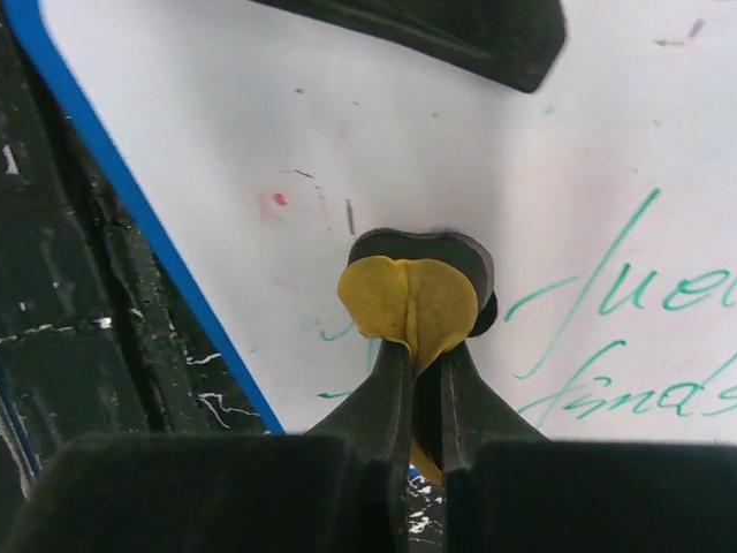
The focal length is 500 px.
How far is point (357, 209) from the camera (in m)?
0.133
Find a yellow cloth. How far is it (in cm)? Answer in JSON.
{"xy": [409, 300], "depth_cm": 11.7}
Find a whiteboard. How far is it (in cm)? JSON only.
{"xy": [653, 308], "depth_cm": 16.1}
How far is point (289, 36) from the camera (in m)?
0.105
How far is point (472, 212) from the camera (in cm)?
13.2
